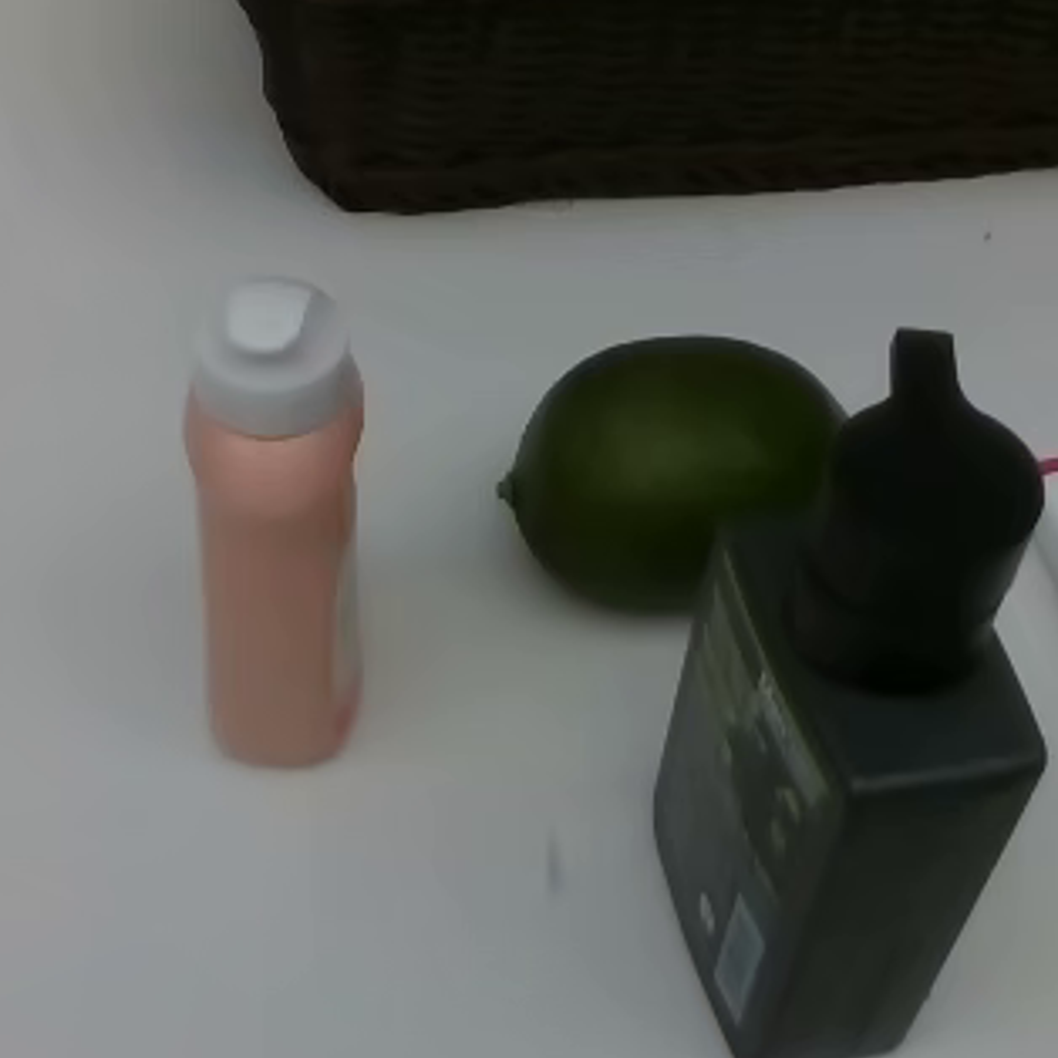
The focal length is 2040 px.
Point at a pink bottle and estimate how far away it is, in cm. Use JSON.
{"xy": [281, 527], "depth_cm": 37.1}
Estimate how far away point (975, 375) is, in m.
0.511
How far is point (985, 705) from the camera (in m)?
0.313
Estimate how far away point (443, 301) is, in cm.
52.6
